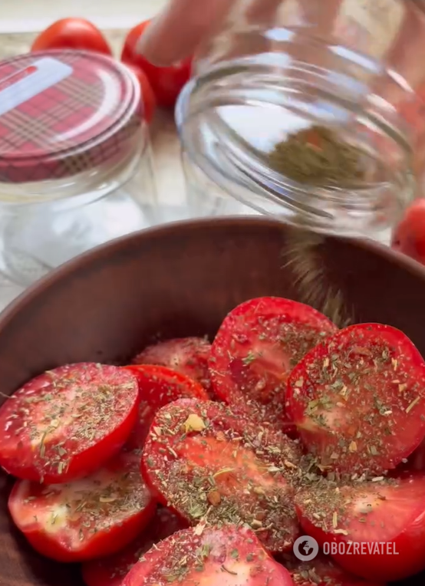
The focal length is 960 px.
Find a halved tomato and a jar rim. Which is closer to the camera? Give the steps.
Halved tomato: pixel (223, 469), depth ~ 29.6 cm
Jar rim: pixel (252, 162), depth ~ 33.1 cm
Comparison: 29.6 < 33.1
Closer: halved tomato
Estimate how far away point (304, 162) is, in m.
0.316
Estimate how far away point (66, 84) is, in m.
0.394
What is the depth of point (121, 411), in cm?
30.1
